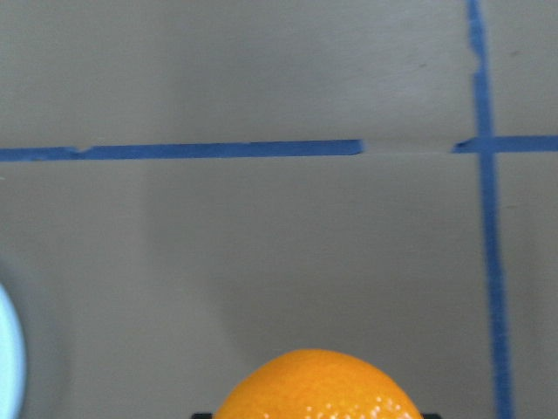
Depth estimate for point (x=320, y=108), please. Approx. 0.261 m.
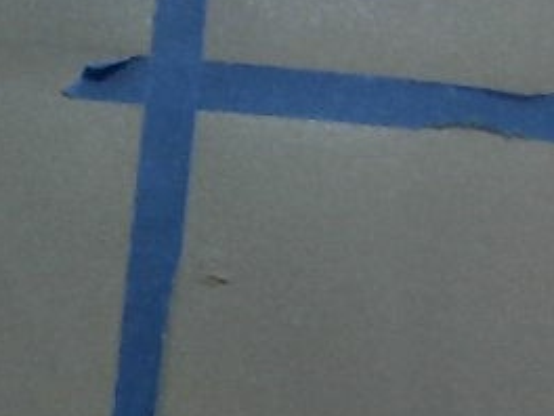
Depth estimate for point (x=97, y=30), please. Approx. 0.192 m.
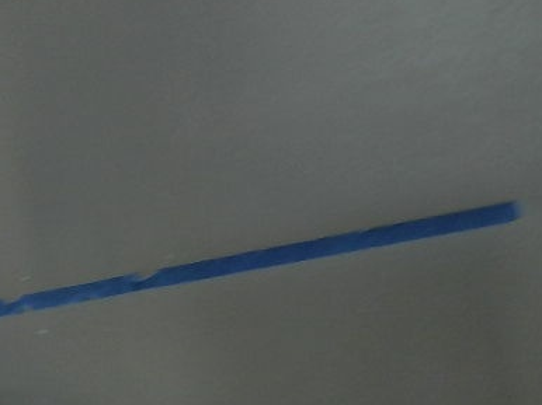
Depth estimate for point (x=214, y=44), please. Approx. 0.367 m.
